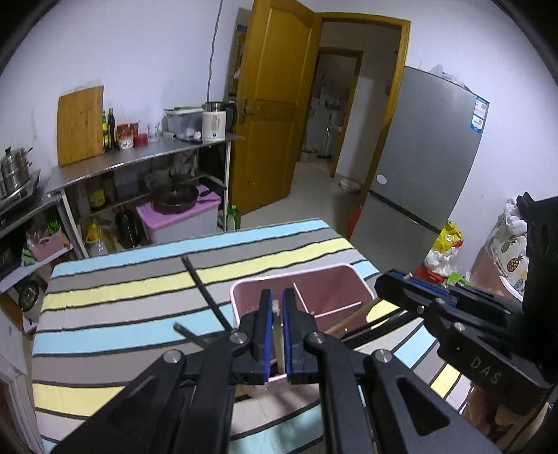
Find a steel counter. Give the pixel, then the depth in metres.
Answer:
(137, 151), 0.911 metres

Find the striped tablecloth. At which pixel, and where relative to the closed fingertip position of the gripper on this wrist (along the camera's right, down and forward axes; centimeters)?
[122,290], offset (-28.4, 5.8, 18.4)

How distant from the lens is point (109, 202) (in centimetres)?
103.5

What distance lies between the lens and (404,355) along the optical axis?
0.928ft

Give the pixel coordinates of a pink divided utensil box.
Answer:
(331, 290)

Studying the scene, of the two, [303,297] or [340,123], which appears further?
[340,123]

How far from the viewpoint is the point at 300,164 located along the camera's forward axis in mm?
3300

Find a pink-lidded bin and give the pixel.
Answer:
(181, 217)

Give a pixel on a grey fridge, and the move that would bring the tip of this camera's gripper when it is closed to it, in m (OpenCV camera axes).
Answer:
(429, 157), offset (0.763, -0.446, 0.682)

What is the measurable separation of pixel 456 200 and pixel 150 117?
187.8 centimetres

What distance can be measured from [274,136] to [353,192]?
60.22 inches

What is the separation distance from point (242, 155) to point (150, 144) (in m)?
0.67

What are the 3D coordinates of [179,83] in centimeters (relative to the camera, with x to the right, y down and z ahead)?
(-67.0, -107.8, 107.9)

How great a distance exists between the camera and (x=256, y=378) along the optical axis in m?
0.07

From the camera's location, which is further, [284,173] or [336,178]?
[336,178]

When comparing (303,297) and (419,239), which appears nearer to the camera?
(303,297)

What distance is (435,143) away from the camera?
758 millimetres

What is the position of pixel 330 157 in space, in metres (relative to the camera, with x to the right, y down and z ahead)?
(1.049, -1.583, 3.822)

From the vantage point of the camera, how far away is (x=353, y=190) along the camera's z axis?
2.66 m

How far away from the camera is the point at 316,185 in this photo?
8.725 ft

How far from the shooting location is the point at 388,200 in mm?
1061

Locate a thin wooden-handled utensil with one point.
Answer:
[278, 335]

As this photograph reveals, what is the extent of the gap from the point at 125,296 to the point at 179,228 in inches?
38.68
